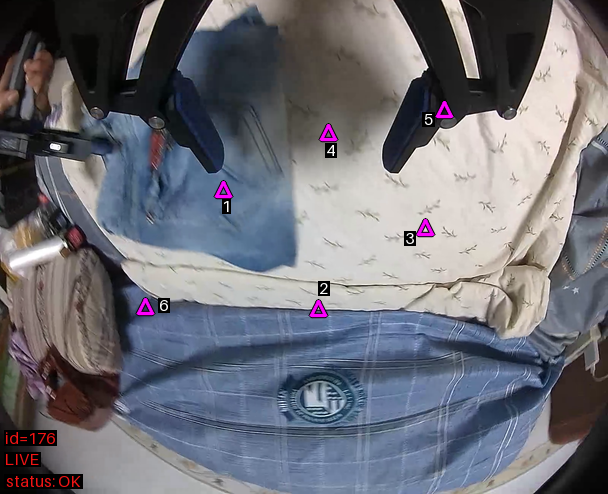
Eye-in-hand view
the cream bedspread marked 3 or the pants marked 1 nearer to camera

the pants

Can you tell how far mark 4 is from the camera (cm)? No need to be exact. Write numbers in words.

eighteen centimetres

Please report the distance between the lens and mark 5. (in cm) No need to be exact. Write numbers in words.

six centimetres

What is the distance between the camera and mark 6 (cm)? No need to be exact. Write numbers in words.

forty-eight centimetres

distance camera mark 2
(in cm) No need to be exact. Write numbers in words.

thirty-eight centimetres

